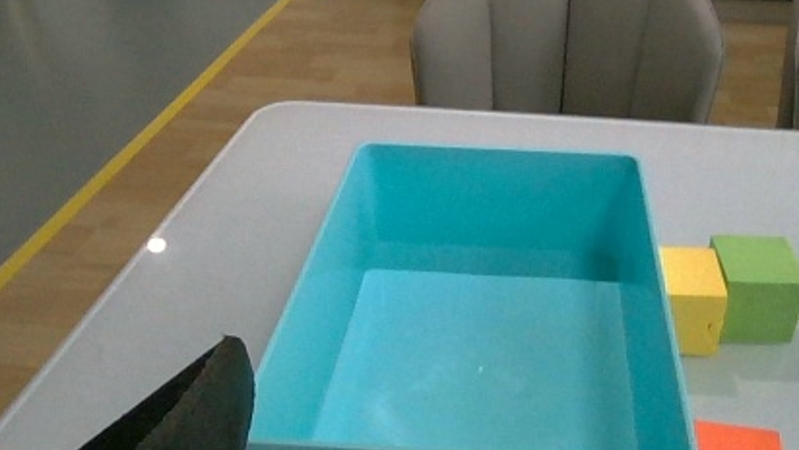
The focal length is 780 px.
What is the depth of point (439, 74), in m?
1.034
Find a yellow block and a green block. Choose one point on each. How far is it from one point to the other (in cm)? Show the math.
Yellow block: pixel (689, 268), depth ≈ 58.2 cm
Green block: pixel (767, 284), depth ≈ 56.7 cm
Difference in the image plane ≈ 5.4 cm
Depth difference = 58.2 − 56.7 = 1.5 cm
Straight-line distance = √(difference in the image plane² + depth difference²) = √(5.4² + 1.5²) = 5.6 cm
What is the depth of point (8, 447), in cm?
51.6
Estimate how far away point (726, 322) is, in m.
0.589
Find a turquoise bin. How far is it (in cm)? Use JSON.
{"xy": [470, 379], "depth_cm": 56.9}
